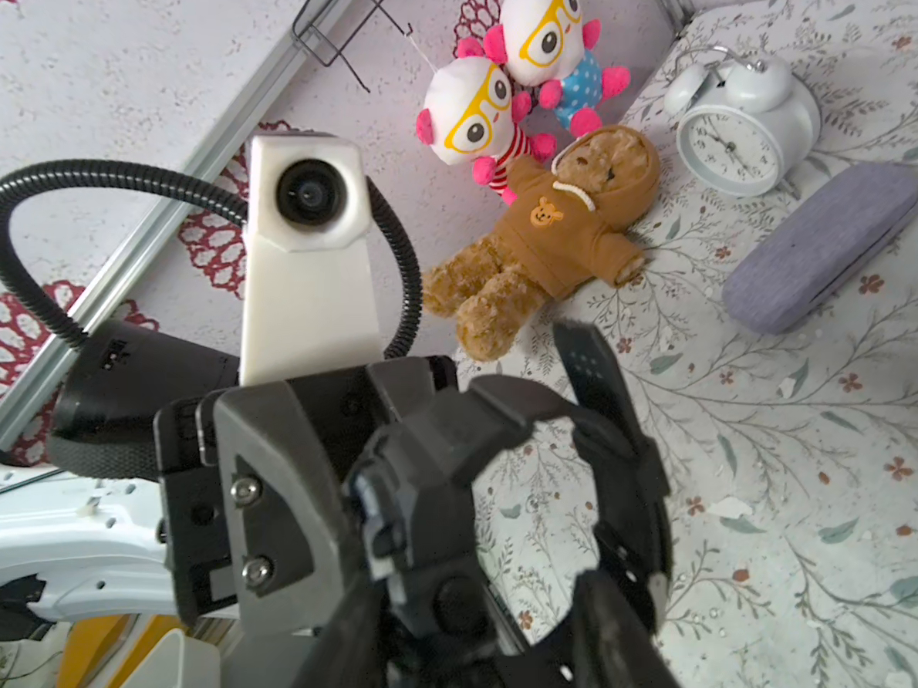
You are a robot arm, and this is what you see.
**how far ahead of the gripper tips is the grey pouch near 860,208 along its axis
1: 26 in 2: 53 in 3: 13 in**
3

**Depth reading at the white alarm clock near 747,115?
1: 17 in 2: 9 in**
1

**How should I move, left or right, to get my gripper in line with the grey pouch near 860,208?
1: right 2: left**
1

**Can you see if the white alarm clock near 747,115 is left of the fingertips?
1: Yes 2: No**
2

**Along the hand's up/down axis, how far is the white alarm clock near 747,115 from the gripper's pointing line?
1: down 1 in 2: up 1 in**
2

